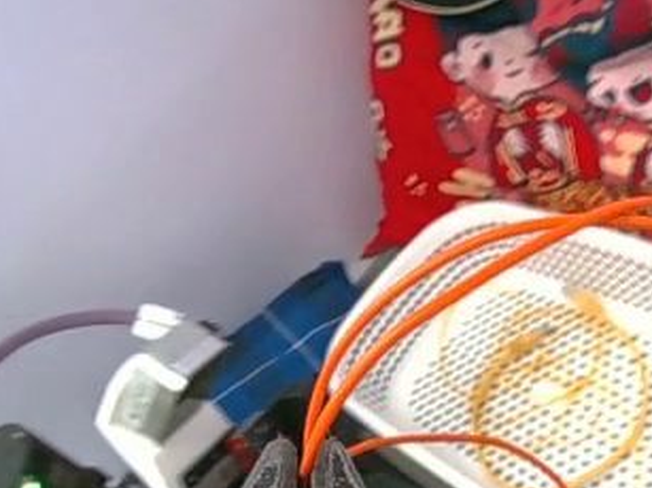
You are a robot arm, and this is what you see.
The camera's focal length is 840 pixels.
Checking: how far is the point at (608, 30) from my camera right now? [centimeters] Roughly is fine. Maybe 65 cm.
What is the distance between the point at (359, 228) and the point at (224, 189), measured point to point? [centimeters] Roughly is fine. Around 20 cm.
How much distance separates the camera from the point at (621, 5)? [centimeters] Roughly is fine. 63 cm or so.
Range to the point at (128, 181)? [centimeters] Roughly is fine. It's roughly 85 cm from the lens.
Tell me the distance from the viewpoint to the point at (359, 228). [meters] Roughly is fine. Maybe 1.04 m.
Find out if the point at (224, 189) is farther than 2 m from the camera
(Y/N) N
